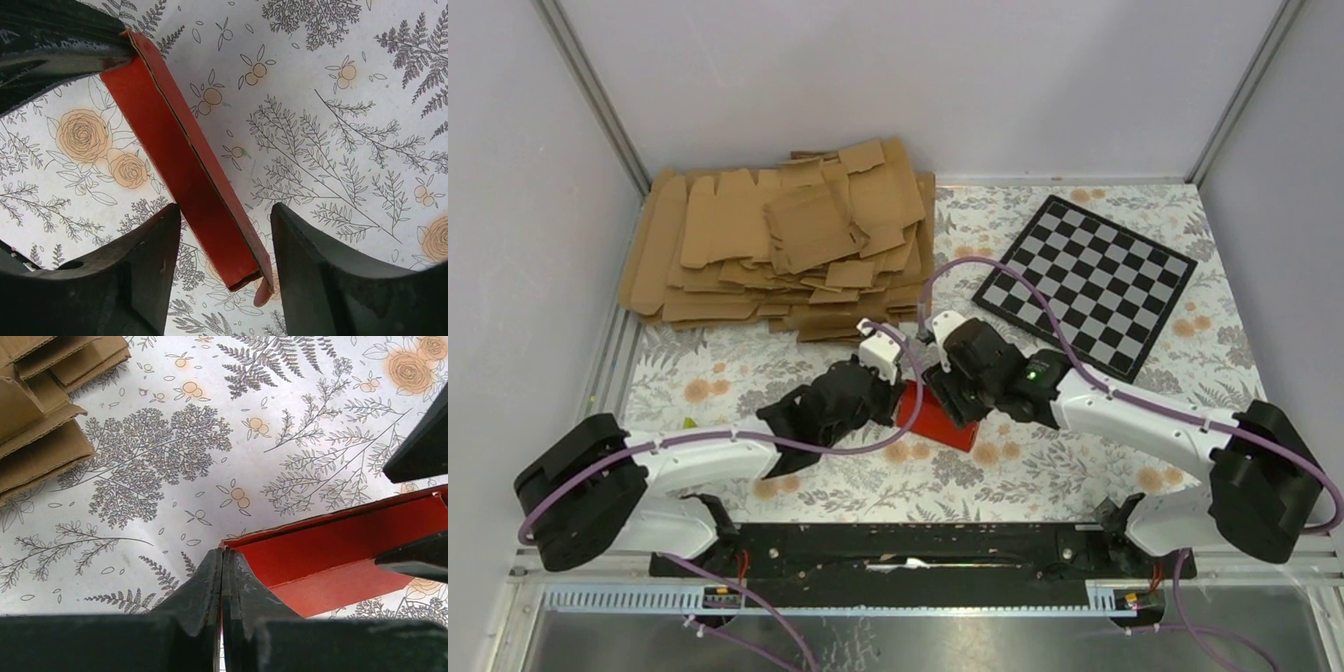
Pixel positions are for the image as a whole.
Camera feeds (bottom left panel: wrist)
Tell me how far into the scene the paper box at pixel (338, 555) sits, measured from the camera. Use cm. roughly 15.6 centimeters
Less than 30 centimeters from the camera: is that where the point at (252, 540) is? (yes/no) yes
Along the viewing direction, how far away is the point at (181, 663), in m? roughly 0.043 meters
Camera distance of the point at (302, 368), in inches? roughly 11.4 inches
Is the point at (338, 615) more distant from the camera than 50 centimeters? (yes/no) no
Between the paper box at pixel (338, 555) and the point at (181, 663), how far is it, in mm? roughly 127 millimeters
